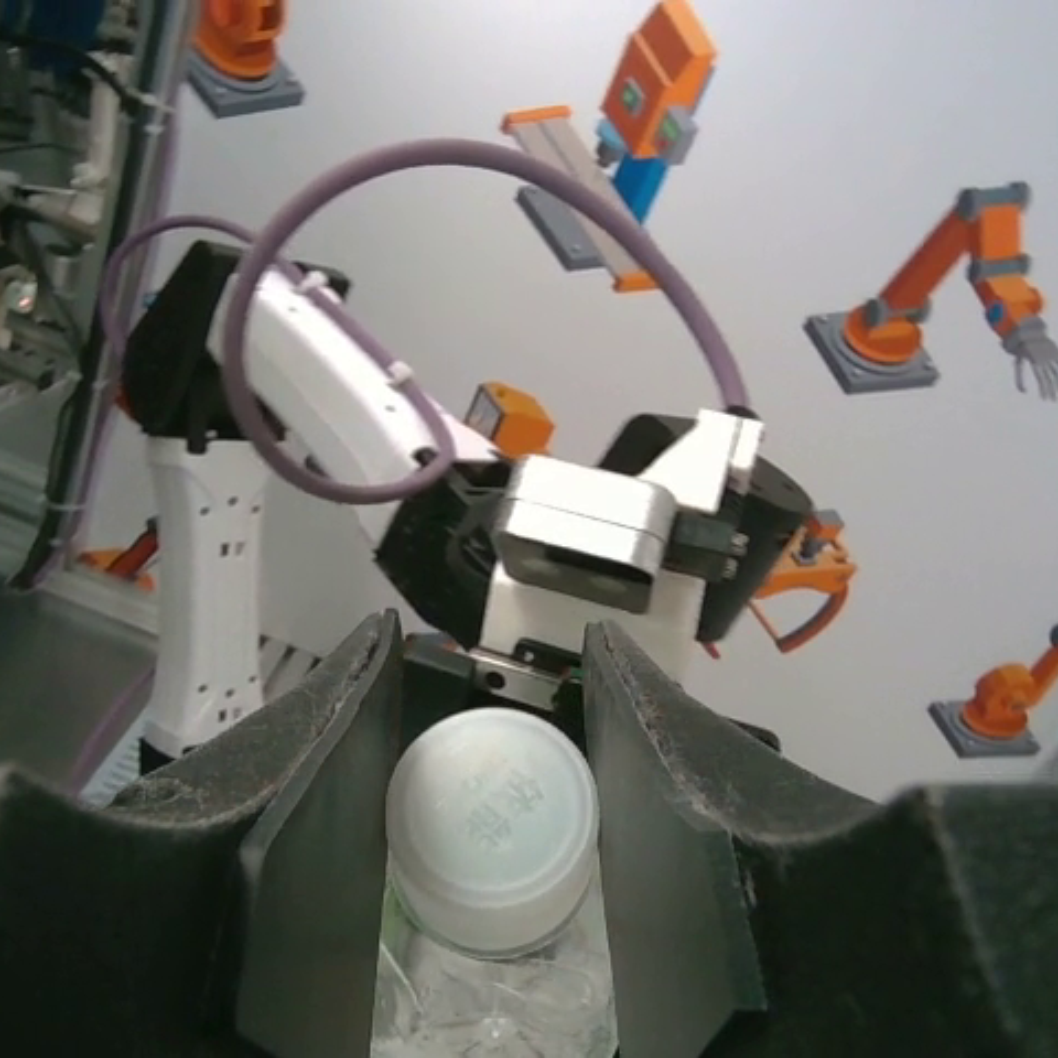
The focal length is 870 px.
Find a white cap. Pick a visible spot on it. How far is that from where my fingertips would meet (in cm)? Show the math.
Where the fingertips would meet: at (494, 637), depth ≈ 14.9 cm
White cap: at (492, 794), depth ≈ 12.7 cm
Ahead = object depth − fingertip depth = 12.7 − 14.9 = -2.2 cm
Right of the fingertips ≈ 0.0 cm
Down from the fingertips ≈ 2.0 cm
Total distance = √(ahead² + right² + down²) = √((-2.2)² + 0.0² + 2.0²) = 3.0 cm
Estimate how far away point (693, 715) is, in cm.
10.0
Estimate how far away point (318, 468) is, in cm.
42.6
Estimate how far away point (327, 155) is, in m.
0.71
